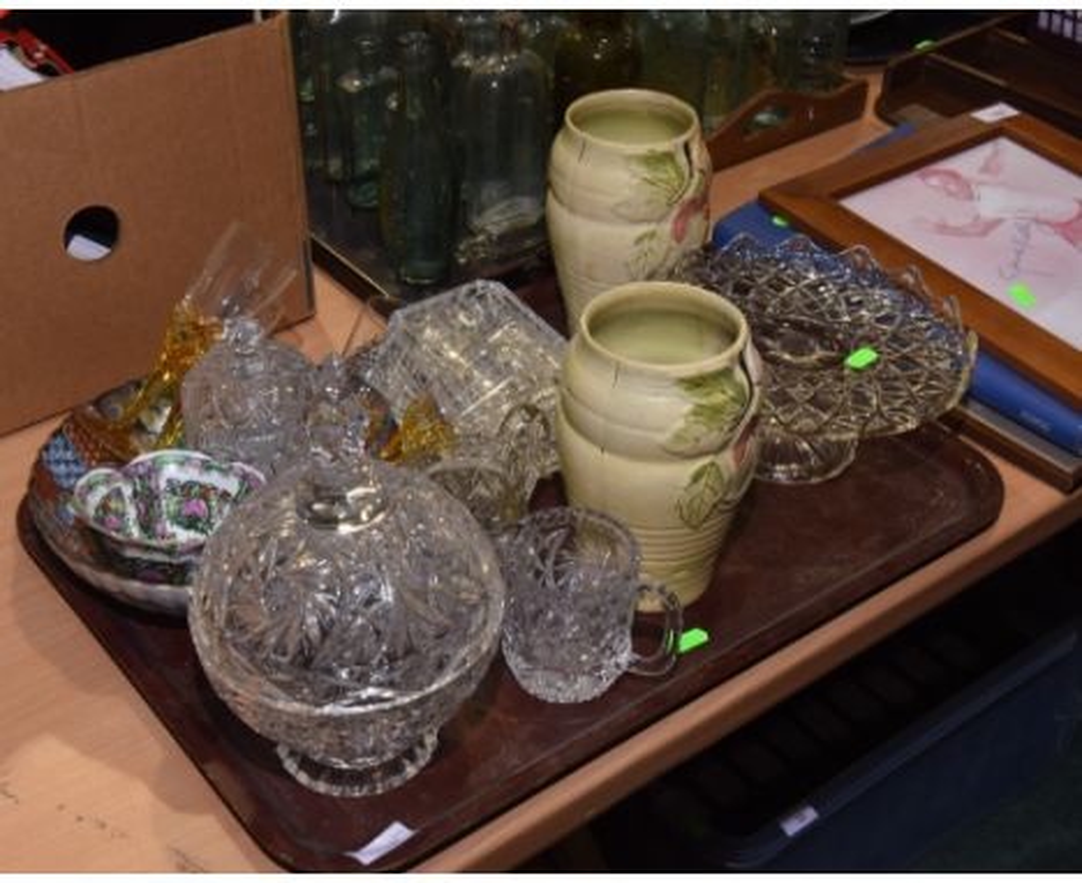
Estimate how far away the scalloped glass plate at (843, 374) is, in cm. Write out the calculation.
Edges: (735, 235), (838, 475)
True span: about 18.8 cm
Span in the image = sqrt((838 - 735)^2 + (475 - 235)^2) = 261 px
Focal length: about 1470 px
Distance from the camera = focal length * true span / span in the image = 1470 * 18.8 / 261 = 105.9 cm
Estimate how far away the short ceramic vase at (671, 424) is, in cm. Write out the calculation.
Edges: (695, 285), (683, 607)
True span: about 18.4 cm
Span in the image = sqrt((695 - 683)^2 + (607 - 285)^2) = 322 px
Distance from the camera = focal length * true span / span in the image = 1470 * 18.4 / 322 = 84.0 cm
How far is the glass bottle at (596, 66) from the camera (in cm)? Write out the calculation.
Edges: (627, 12), (558, 123)
True span: about 11.0 cm
Span in the image = sqrt((627 - 558)^2 + (123 - 12)^2) = 131 px
Distance from the camera = focal length * true span / span in the image = 1470 * 11.0 / 131 = 123.4 cm
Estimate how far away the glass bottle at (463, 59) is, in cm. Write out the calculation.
Edges: (472, 10), (462, 175)
True span: about 13.6 cm
Span in the image = sqrt((472 - 462)^2 + (175 - 10)^2) = 165 px
Distance from the camera = focal length * true span / span in the image = 1470 * 13.6 / 165 = 121.2 cm
